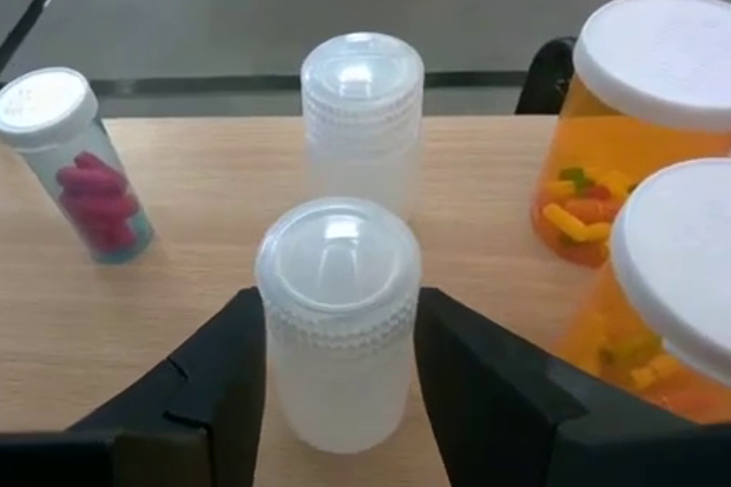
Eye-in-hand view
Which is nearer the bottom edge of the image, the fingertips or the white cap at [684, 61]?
the fingertips

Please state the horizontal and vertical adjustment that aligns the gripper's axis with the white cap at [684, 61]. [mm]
right 75 / up 48

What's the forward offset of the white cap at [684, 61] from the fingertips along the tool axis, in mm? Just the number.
31

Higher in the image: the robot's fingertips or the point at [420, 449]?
the robot's fingertips

